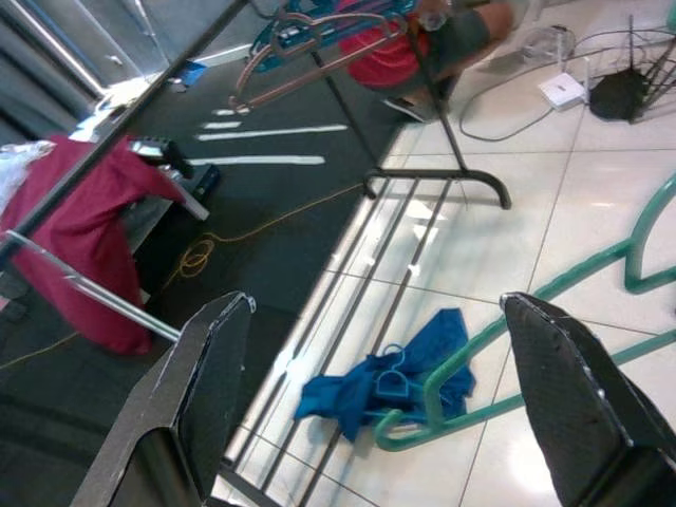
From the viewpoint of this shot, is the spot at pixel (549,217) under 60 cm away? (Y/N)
N
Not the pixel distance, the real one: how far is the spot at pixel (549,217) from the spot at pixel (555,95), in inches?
20.4 in
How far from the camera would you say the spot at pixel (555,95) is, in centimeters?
145.6 cm
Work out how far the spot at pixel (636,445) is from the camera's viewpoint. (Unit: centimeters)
6.5 cm
